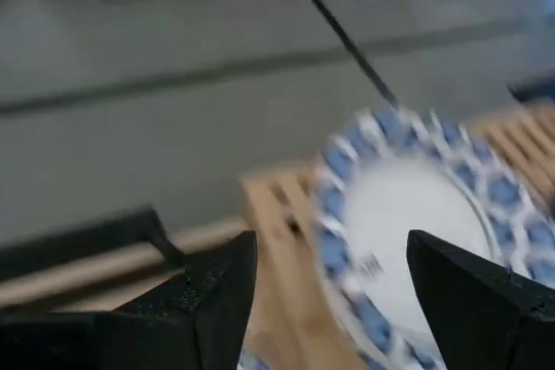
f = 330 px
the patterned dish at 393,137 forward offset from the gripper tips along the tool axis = 16 cm
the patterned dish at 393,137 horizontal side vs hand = right
